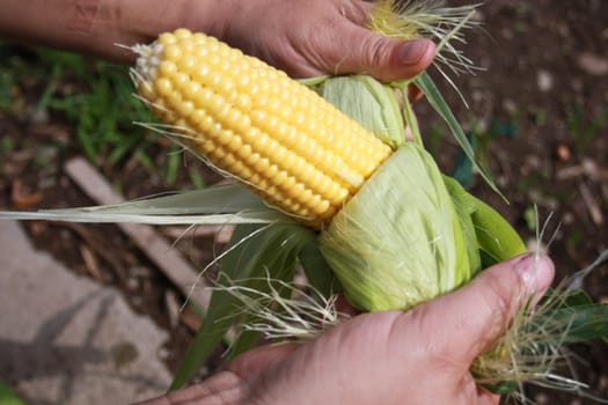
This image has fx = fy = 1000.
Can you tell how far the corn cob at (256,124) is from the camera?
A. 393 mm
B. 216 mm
A. 393 mm
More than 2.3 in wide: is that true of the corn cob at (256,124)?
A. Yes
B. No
B. No
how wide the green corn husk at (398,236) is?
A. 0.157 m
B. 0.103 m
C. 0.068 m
C. 0.068 m
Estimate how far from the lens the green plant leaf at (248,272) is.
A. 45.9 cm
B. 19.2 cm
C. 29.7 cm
A. 45.9 cm
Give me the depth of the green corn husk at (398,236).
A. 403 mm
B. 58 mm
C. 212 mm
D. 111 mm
A. 403 mm
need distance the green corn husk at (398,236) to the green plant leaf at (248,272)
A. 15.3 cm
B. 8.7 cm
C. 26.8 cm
B. 8.7 cm
